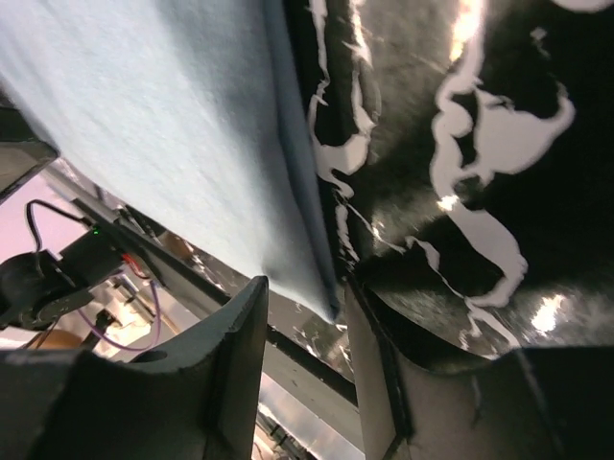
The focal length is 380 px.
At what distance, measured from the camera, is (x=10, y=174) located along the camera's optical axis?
24.2 centimetres

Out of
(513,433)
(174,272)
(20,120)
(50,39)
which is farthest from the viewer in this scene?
(174,272)

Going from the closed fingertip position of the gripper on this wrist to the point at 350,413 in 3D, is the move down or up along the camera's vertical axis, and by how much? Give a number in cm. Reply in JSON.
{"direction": "down", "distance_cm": 12.2}

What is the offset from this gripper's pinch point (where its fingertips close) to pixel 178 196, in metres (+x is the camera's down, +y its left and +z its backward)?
(-0.035, 0.054, -0.008)

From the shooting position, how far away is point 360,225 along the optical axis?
121mm

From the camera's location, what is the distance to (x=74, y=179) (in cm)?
44.5

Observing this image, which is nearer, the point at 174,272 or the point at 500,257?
the point at 500,257

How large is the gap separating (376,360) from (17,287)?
48.6cm

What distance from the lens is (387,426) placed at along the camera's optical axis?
7.3 cm

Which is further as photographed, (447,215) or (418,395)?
(447,215)

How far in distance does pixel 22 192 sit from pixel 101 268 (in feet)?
1.11

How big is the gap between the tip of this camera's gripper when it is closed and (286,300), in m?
0.07

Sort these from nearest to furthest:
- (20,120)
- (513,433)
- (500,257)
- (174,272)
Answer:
(513,433), (500,257), (20,120), (174,272)

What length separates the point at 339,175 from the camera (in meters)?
0.11

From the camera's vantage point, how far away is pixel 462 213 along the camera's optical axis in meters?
0.09

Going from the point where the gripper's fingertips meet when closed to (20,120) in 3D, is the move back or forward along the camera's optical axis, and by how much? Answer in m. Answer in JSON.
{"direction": "forward", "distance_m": 0.120}

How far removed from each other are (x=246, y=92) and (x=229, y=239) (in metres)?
0.08

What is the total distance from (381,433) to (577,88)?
7.3cm

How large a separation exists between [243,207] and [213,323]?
43mm

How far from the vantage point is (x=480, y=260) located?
0.10 m

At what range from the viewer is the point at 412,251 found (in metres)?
0.11

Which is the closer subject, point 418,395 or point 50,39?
point 418,395

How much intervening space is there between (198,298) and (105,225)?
0.614 ft

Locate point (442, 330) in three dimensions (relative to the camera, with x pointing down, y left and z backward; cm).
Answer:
(3.3, -4.6, -12.9)

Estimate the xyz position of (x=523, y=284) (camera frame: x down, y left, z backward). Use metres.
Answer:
(0.012, -0.052, -0.091)

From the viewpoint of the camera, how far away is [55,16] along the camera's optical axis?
121 mm

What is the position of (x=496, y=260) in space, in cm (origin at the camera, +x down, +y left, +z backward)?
(0.6, -4.6, -9.2)
